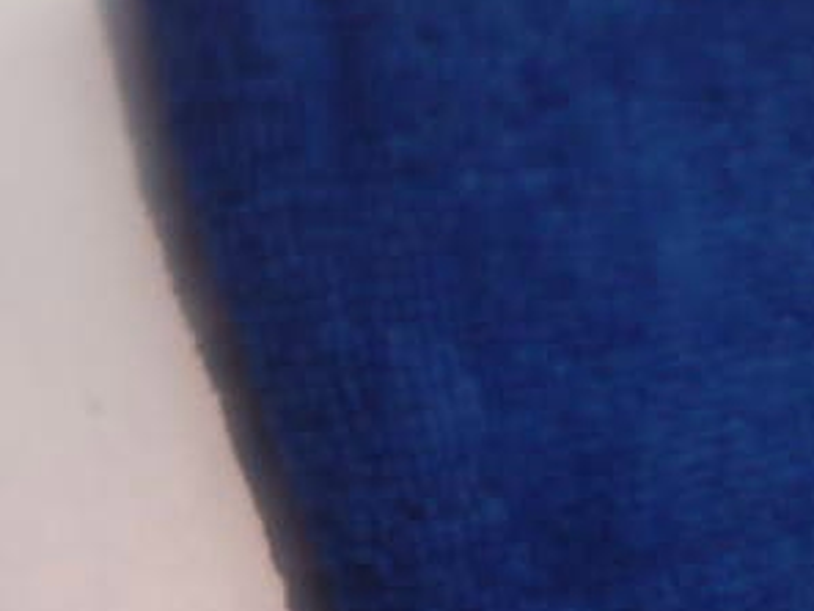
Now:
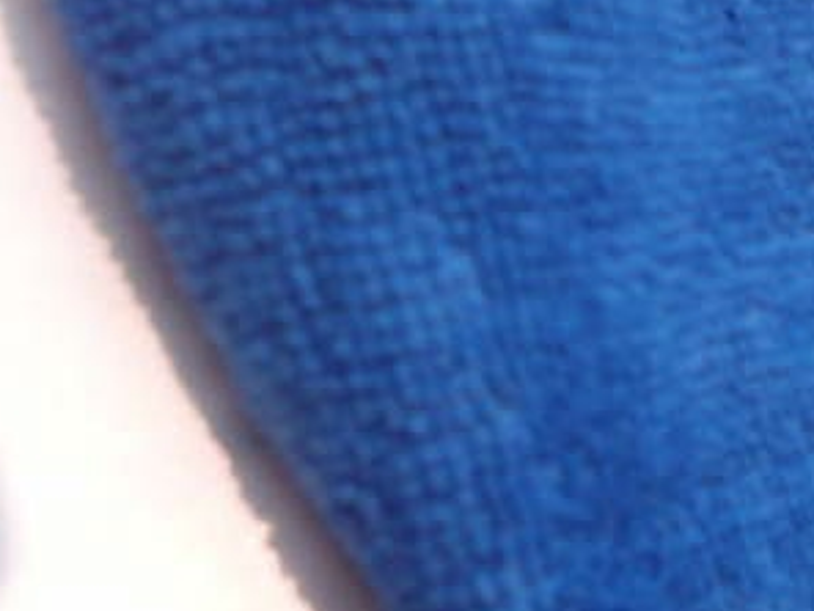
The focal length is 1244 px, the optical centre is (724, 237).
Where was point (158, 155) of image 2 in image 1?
[246, 283]
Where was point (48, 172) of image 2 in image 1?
[156, 275]
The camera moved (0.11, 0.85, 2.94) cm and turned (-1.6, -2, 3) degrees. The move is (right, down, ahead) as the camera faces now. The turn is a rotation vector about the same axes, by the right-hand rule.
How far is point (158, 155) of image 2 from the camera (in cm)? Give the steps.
Match in image 1: (246, 283)
Lens distortion: small
Without the rotation = (246, 283) rotated by (1.6, 2, -3) degrees = (298, 271)
Shift in x = 298 - 158 = 140 px
Pixels from centre = 298 - 724 = -426 px
Depth = (focal length * move right - pixels from centre * move ahead) / shift = (1244 * 0.11 - (-426) * 2.94) / 140 = (136.84 - (-1252.44)) / 140 = 1389.28 / 140 = 9.9 cm
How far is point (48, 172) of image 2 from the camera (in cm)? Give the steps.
Match in image 1: (156, 275)
Lens distortion: small
Without the rotation = (156, 275) rotated by (1.6, 2, -3) degrees = (210, 268)
Shift in x = 210 - 48 = 162 px
Pixels from centre = 210 - 724 = -514 px
Depth = (focal length * move right - pixels from centre * move ahead) / shift = (1244 * 0.11 - (-514) * 2.94) / 162 = (136.84 - (-1511.16)) / 162 = 1648 / 162 = 10.2 cm
